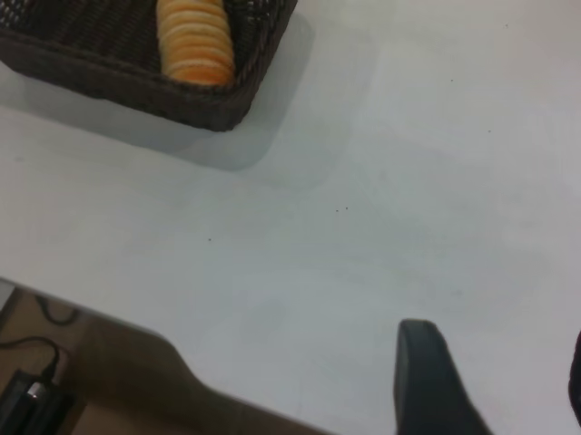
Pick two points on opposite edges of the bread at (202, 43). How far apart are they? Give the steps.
Actual size ≈ 6.3 cm
Edge pixels: (159, 43), (231, 43)
Size in the image = 231 − 159 = 72 px
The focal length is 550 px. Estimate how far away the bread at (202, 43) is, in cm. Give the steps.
Depth = focal length × actual size ÷ size in the image = 550 × 6.3 ÷ 72 = 48.1 cm
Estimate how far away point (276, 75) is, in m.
0.535
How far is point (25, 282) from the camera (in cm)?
44.3
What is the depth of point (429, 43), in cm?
55.4
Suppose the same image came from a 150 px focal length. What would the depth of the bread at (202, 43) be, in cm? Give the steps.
Depth = focal length × actual size ÷ size in the image = 150 × 6.3 ÷ 72 = 13.1 cm
